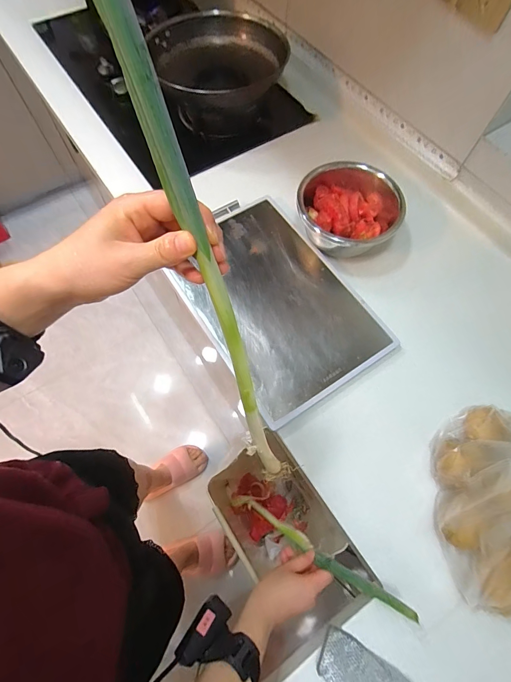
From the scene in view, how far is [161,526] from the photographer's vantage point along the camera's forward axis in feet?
3.77

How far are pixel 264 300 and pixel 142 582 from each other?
0.44 m

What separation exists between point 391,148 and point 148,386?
110.9 cm

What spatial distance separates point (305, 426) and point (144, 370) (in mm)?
980

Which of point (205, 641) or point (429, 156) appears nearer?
point (205, 641)

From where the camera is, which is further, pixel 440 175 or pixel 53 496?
pixel 440 175

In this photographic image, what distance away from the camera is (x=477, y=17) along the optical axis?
515mm

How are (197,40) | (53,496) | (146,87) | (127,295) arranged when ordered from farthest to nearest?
(127,295) → (197,40) → (53,496) → (146,87)

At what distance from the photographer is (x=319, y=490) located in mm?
515

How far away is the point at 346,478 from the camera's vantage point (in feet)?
1.73

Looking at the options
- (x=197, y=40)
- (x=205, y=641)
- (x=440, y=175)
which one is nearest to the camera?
(x=205, y=641)

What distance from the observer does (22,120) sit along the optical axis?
1.19 m

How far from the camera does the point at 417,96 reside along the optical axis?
3.300ft

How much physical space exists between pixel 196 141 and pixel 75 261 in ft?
2.26

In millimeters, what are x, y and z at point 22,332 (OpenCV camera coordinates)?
(-187, -7, 277)

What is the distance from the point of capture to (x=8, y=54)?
1.04 m

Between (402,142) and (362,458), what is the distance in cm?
62.6

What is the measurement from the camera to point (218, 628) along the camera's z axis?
0.40 metres

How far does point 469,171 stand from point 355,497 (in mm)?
620

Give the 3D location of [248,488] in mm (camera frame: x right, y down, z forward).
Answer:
(-14, 292, 688)

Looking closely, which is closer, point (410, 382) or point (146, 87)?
point (146, 87)

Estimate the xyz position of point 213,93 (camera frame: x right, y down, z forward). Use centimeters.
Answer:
(-7.7, -45.0, 62.9)

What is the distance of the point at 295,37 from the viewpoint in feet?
2.63
